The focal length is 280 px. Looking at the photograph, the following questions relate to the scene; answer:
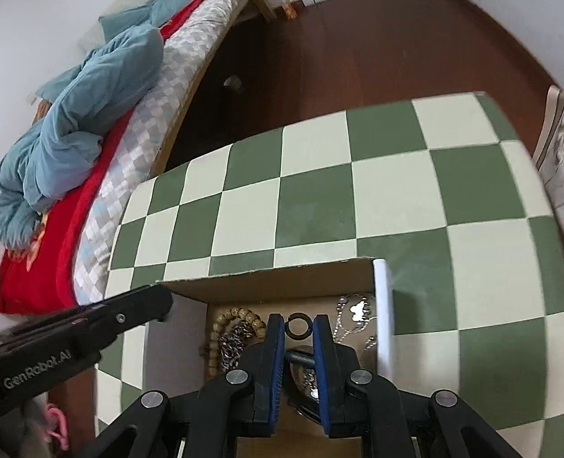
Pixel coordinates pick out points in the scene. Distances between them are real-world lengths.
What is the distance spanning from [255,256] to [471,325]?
19.5 cm

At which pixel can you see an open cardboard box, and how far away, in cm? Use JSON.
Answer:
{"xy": [382, 307], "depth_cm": 12.5}

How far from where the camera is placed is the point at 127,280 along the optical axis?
349mm

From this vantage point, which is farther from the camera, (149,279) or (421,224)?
(149,279)

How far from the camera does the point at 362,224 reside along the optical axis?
22.6 cm

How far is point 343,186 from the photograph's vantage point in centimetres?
25.0

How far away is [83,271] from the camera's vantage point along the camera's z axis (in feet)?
1.32

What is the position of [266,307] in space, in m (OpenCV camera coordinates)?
(-0.014, 0.067, 0.232)

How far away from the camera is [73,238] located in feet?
1.37

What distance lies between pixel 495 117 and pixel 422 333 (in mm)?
227

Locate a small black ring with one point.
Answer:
(299, 325)

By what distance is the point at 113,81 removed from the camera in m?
0.44

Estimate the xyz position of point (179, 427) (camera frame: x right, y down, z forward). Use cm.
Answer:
(-3.0, 5.5, 5.9)

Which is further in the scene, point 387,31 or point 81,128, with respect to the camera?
point 387,31

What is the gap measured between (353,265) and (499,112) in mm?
240

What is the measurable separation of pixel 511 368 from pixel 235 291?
0.721ft

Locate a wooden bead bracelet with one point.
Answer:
(234, 316)

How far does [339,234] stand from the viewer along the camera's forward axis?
23.2cm

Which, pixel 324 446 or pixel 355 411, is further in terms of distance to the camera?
pixel 324 446

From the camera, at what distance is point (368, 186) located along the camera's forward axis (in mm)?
238
